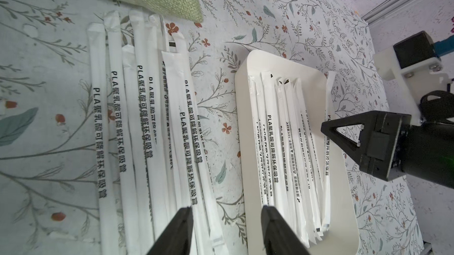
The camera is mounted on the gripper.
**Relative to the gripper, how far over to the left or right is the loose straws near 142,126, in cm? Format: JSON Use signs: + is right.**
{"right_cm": -8.7}

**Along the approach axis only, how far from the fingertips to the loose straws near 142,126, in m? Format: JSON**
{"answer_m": 0.083}

